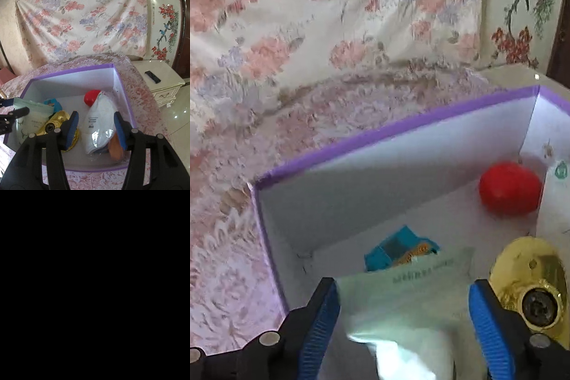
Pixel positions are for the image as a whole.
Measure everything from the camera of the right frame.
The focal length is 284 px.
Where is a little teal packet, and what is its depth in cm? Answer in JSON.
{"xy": [399, 250], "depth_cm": 21.2}
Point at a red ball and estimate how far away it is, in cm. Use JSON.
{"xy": [508, 187], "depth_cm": 26.4}
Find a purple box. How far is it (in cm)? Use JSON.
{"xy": [393, 132], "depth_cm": 21.4}
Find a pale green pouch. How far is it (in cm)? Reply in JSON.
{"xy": [421, 336], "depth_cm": 12.2}
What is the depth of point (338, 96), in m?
0.469
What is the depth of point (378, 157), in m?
0.224
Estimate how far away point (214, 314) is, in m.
0.231
